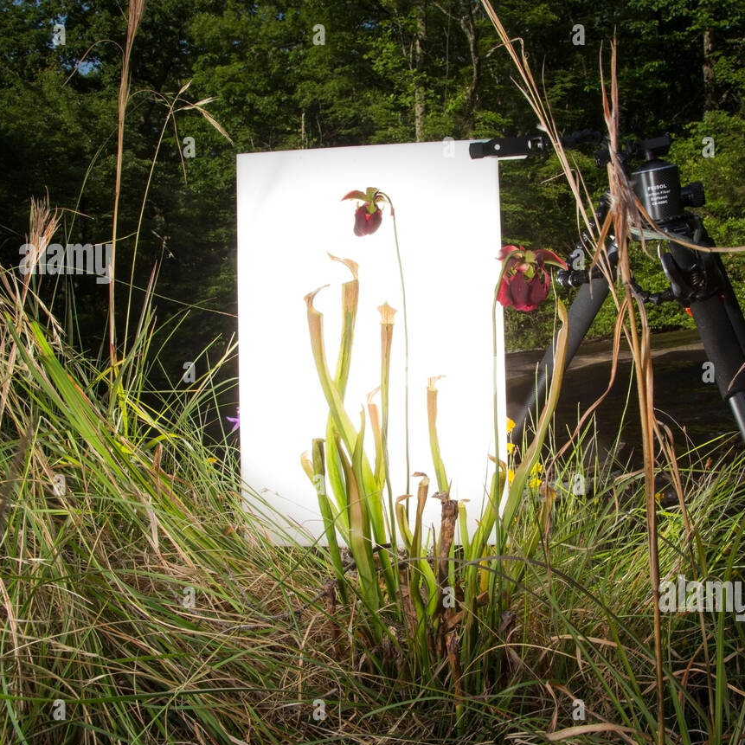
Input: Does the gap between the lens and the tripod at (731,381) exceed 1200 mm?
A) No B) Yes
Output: A
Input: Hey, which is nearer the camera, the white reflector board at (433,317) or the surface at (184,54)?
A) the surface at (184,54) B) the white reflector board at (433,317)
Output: B
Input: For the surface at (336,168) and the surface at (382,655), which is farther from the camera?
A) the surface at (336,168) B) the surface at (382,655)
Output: A
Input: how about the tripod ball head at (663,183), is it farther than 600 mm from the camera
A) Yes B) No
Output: A
